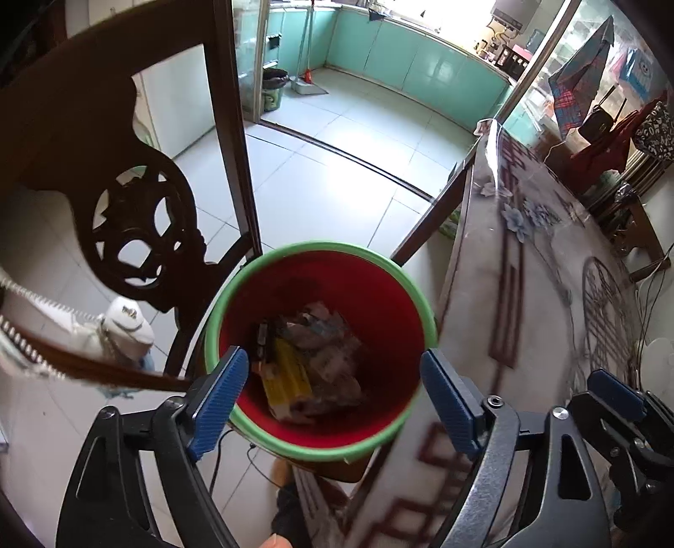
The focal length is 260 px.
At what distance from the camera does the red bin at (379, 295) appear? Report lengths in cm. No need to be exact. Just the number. 33
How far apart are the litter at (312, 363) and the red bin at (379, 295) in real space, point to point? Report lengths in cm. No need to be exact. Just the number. 16
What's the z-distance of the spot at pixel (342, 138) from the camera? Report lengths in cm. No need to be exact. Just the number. 144
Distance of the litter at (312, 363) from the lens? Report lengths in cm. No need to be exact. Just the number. 39
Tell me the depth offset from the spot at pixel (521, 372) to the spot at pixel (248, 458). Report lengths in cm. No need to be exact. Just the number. 48
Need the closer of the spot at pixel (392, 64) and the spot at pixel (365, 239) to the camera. spot at pixel (365, 239)
